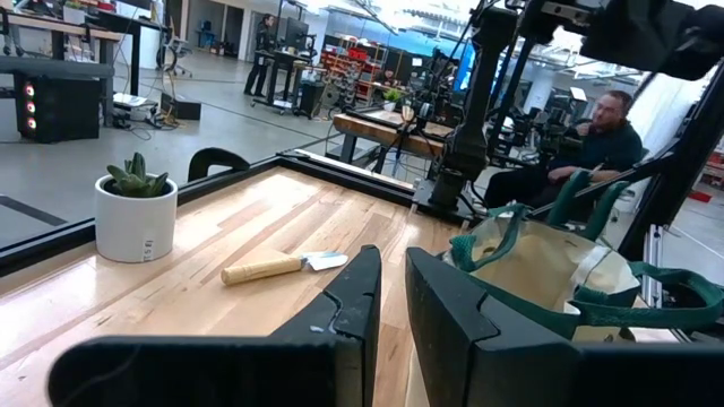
1. Suppose a camera move to centre the white pot at (134, 219) is too large. Which side of centre will the white pot at (134, 219) end up on, left or right?
Right
2. If someone wants the gripper to touch the smooth wooden tool handle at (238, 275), which way, left or right, should they move it in the camera's view?
Left
3. Swiping the smooth wooden tool handle toward the gripper: left or right, from the camera's view?
Right
